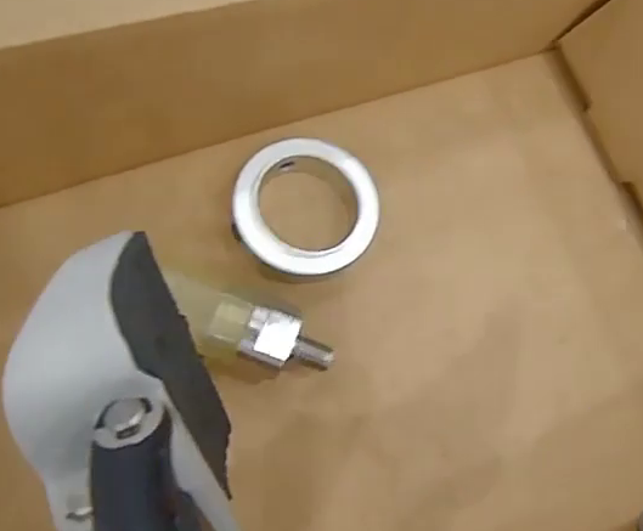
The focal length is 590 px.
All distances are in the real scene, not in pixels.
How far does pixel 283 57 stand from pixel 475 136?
91 mm

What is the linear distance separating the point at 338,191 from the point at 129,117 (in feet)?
0.240

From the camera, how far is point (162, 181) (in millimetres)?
208

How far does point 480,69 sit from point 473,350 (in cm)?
12.4

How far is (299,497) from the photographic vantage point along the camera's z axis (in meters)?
0.188

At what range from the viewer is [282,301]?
201 millimetres

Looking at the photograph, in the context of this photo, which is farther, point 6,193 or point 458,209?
point 458,209

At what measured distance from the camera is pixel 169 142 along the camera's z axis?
8.08 inches

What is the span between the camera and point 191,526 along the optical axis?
76 mm

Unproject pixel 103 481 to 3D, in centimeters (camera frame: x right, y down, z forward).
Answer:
(-2.7, 2.7, 7.8)

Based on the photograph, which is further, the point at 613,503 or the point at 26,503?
the point at 613,503

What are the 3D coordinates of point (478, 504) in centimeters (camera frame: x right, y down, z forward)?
(5.5, 8.5, 20.0)

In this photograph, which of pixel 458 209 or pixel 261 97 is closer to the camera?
pixel 261 97

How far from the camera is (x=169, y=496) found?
7.8 cm

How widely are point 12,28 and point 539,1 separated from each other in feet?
0.583

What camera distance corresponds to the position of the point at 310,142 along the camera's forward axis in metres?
0.210

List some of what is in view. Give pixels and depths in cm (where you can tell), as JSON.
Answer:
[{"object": "small threaded fitting", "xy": [259, 332], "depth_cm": 19.1}, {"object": "metal ring", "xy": [303, 260]}]

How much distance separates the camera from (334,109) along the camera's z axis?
228mm
